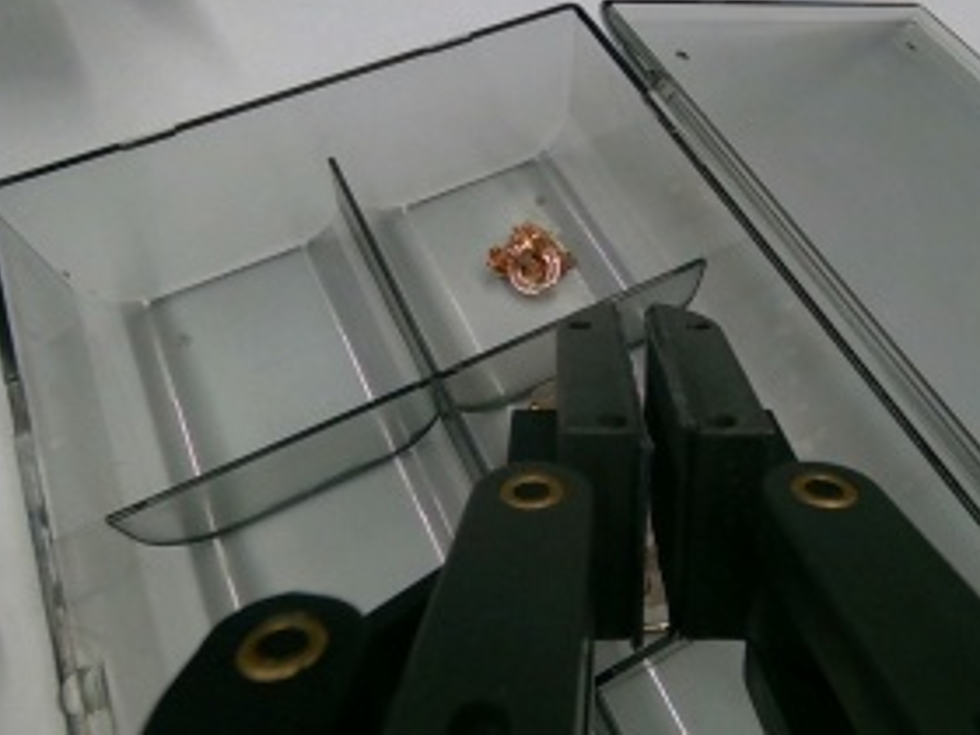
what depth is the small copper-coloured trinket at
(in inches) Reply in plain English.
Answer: It's about 6.9 inches away.
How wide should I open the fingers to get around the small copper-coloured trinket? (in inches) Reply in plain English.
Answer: I'd say 0.6 inches.
